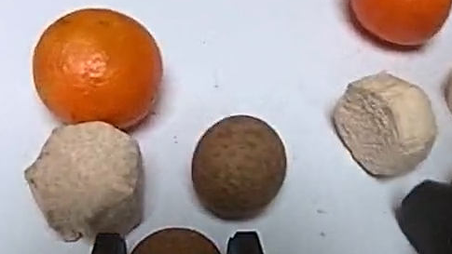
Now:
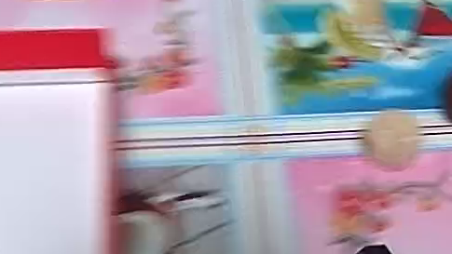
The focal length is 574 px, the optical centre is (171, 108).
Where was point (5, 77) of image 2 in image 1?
out of view
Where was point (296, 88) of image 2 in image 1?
out of view
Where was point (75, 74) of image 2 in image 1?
out of view
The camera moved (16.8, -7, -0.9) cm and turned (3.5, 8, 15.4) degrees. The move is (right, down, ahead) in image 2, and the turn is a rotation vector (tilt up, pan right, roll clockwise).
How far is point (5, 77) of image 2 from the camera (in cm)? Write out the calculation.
Match in image 1: out of view, so can't triangulate
Estimated depth ≈ 23.7 cm
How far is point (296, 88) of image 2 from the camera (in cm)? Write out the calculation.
Match in image 1: out of view, so can't triangulate
Estimated depth ≈ 23.8 cm
